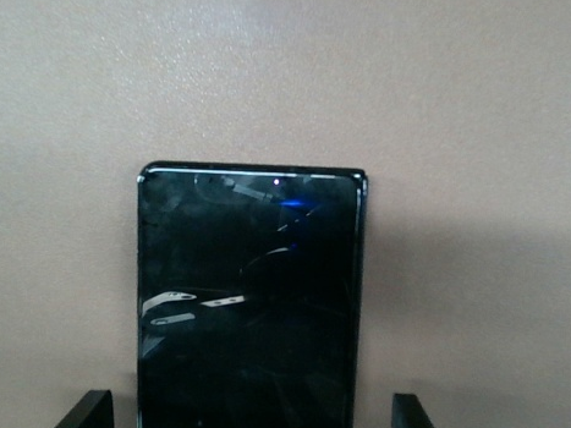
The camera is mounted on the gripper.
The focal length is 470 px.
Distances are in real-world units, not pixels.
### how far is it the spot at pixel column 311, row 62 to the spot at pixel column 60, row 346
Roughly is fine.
about 13 cm

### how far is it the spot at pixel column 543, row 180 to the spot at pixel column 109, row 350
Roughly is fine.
about 16 cm

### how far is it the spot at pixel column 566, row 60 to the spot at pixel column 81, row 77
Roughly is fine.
about 16 cm

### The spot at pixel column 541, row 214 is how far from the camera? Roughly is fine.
about 15 cm

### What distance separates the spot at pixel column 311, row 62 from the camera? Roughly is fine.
about 15 cm

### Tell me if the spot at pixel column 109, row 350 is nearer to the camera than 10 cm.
no

